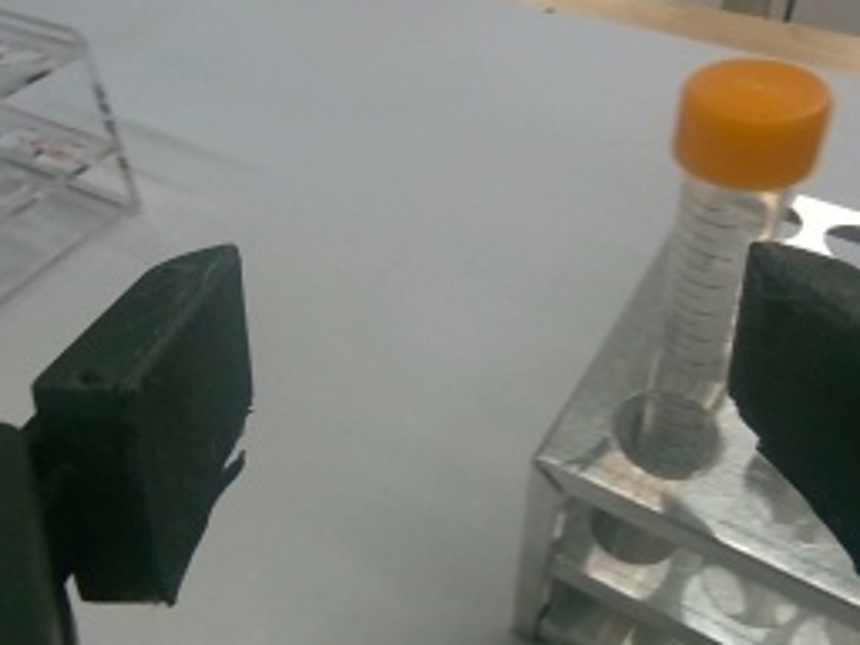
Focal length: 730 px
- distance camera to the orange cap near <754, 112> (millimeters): 101
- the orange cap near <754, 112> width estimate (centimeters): 2
